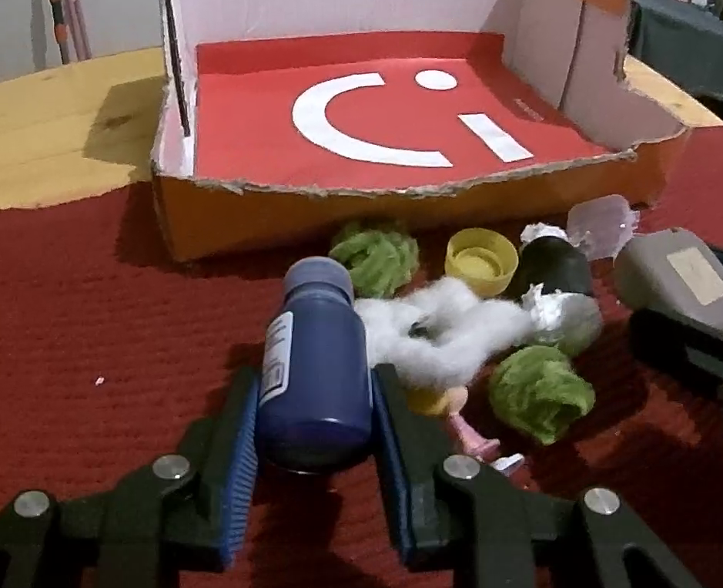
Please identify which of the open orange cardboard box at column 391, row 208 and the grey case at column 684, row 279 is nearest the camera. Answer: The grey case.
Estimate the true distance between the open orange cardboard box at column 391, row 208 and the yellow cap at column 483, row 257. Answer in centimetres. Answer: 5.1 centimetres.
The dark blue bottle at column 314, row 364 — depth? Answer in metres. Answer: 0.104 metres.
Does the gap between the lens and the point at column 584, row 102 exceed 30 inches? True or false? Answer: False.
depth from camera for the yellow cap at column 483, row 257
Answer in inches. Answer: 7.8 inches.
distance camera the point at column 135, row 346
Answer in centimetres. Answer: 16.0 centimetres.
